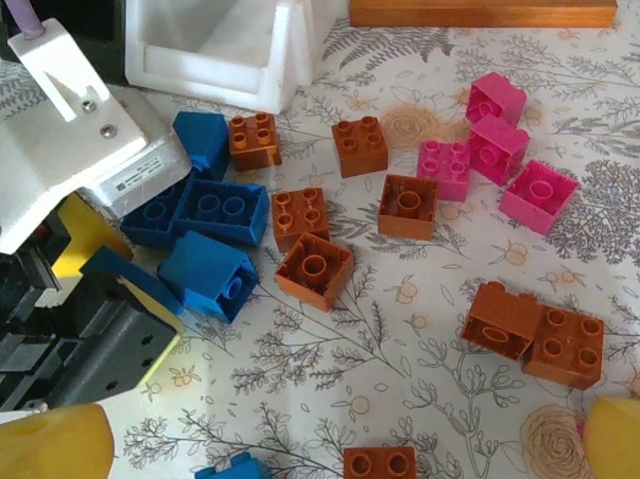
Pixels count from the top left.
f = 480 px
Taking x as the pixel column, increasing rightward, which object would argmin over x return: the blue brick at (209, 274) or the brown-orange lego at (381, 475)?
the blue brick
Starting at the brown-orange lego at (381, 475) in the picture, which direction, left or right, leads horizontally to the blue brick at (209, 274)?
left
